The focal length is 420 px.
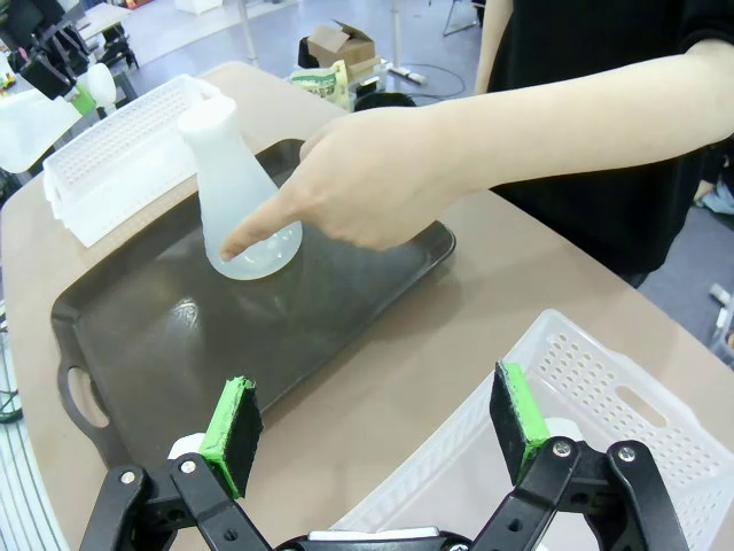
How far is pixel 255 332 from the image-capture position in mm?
382

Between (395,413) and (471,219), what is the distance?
235mm

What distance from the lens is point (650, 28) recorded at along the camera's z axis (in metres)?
0.281

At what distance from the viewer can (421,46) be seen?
2707 mm

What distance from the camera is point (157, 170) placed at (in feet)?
1.599

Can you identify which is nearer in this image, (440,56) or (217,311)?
(217,311)

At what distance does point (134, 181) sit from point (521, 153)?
0.466m

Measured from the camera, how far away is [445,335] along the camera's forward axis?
0.372 meters

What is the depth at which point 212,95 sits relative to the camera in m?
0.553

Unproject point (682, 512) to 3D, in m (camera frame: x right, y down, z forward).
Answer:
(0.249, 0.180, 0.223)

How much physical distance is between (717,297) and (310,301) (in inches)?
65.44

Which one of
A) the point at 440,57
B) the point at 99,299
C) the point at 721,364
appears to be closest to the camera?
the point at 721,364

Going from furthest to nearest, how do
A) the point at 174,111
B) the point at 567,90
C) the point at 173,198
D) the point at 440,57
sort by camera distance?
1. the point at 440,57
2. the point at 174,111
3. the point at 173,198
4. the point at 567,90

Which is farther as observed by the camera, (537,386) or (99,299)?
(99,299)

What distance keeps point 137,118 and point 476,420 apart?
0.666m

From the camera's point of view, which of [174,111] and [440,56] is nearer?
[174,111]

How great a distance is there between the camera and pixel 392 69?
7.865 ft

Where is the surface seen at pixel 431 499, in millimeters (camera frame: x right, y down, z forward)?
(49, 164, 285)

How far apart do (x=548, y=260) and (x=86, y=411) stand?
0.503 m

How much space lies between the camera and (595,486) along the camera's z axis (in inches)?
3.19

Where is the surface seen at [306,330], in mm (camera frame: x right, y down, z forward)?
(-56, 42, 379)

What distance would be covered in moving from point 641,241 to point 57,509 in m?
0.716

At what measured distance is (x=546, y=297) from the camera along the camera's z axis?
386 millimetres
